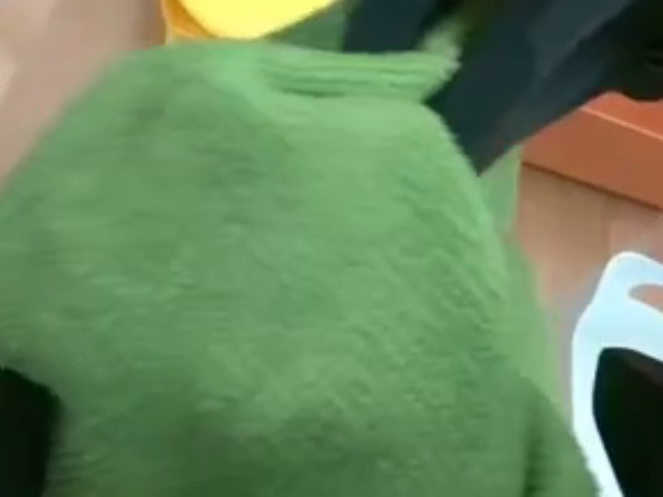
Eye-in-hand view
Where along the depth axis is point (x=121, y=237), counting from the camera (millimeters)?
I'd estimate 89 millimeters.

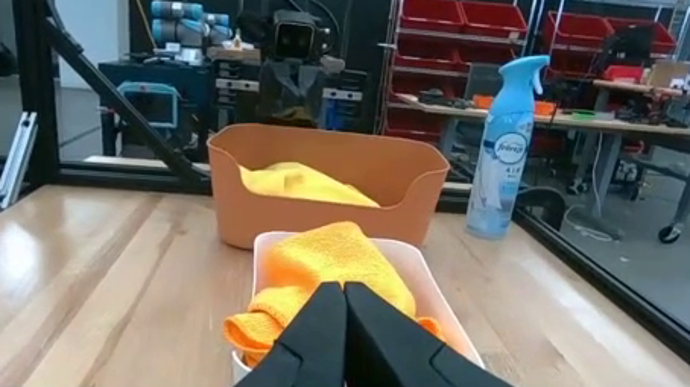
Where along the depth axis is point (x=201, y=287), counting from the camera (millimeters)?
I'd estimate 469 millimeters.

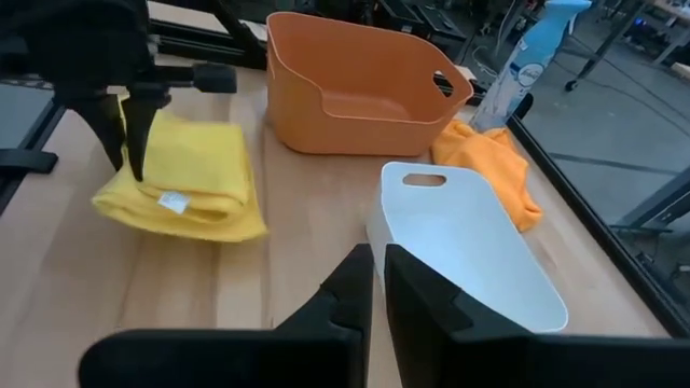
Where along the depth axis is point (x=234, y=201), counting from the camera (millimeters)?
I'd estimate 315 millimeters.

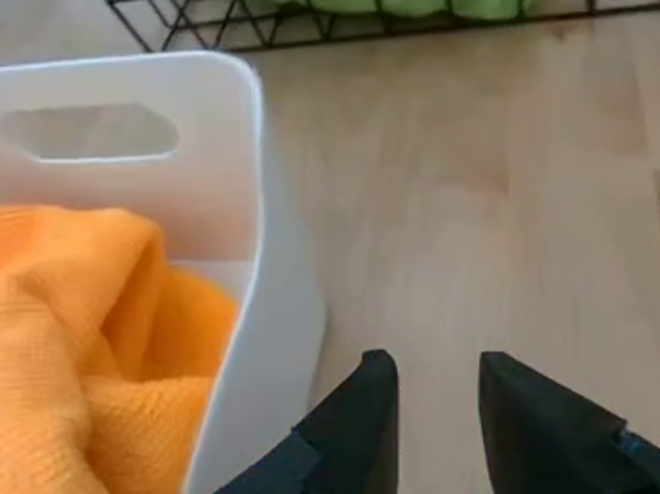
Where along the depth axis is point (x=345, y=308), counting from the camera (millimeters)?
I'd estimate 197 millimeters.

